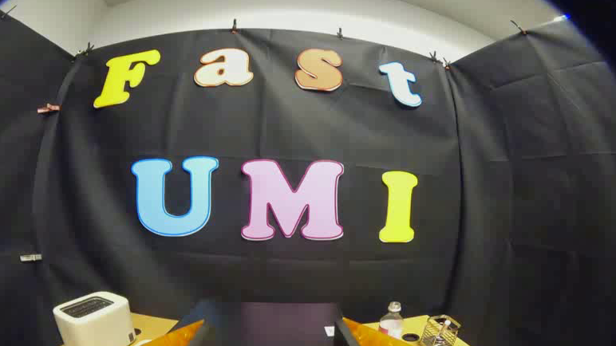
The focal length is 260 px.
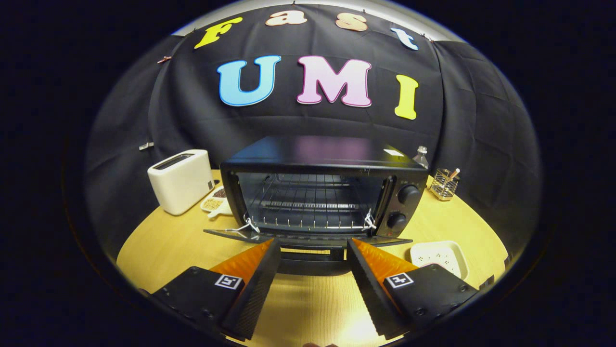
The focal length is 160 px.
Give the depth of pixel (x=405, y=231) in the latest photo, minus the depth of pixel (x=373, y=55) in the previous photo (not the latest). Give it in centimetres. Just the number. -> -80.7
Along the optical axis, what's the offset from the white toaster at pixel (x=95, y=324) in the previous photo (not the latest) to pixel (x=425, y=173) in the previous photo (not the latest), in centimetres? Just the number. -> 68.8
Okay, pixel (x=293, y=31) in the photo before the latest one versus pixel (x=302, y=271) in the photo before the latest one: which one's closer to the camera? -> pixel (x=302, y=271) in the photo before the latest one
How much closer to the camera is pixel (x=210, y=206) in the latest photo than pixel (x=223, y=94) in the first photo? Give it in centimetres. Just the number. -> 52.1
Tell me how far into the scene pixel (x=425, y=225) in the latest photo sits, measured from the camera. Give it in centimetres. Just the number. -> 32.3
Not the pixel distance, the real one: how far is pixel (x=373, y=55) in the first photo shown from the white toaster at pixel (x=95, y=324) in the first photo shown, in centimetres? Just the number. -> 151.9
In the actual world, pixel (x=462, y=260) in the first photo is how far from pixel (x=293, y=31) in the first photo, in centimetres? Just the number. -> 139.2
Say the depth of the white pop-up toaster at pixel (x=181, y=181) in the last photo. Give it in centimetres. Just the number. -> 33.1
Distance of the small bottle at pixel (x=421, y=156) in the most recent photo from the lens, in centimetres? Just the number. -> 39.2
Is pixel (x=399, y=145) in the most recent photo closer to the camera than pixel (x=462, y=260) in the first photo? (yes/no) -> yes
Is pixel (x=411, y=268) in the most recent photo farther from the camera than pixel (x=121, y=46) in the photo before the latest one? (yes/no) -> no
